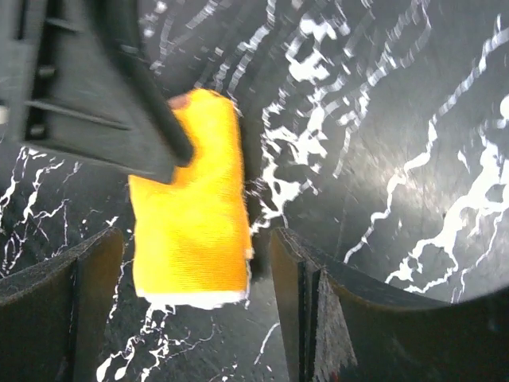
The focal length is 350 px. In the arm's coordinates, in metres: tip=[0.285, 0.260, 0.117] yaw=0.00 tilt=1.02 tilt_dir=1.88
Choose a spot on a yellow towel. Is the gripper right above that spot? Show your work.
Yellow towel: pixel (192, 227)
Spot straight below the gripper: (248, 229)
Offset right in the image ≈ -0.029 m
Offset up in the image ≈ 0.001 m
Image right, in the arm's axes = (cos(yaw), sin(yaw)) = (cos(0.00), sin(0.00)) = (1.000, 0.000)
Image up, in the arm's axes = (-sin(yaw), cos(yaw)) = (0.000, 1.000)
Move = offset right × image right + offset up × image up = -0.029 × (1.000, 0.000) + 0.001 × (0.000, 1.000) = (-0.029, 0.001) m
Goal = tip + move = (0.285, 0.260) + (-0.029, 0.001) = (0.256, 0.261) m
Length of the move = √((-0.029)² + 0.001²) = 0.029 m
Lined up (within 0.02 m)? 0.029 ≥ 0.02, so no
